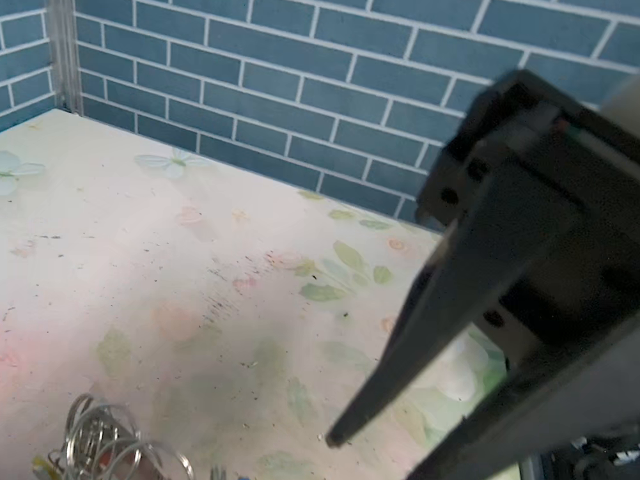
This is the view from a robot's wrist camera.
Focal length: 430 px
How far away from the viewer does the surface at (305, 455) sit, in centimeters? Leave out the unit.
32.2
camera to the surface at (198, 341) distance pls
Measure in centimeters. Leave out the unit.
37.1
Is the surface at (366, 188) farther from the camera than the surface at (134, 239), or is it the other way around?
surface at (366, 188)
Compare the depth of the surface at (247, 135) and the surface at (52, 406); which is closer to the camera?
surface at (52, 406)
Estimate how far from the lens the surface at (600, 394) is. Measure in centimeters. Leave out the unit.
11.0
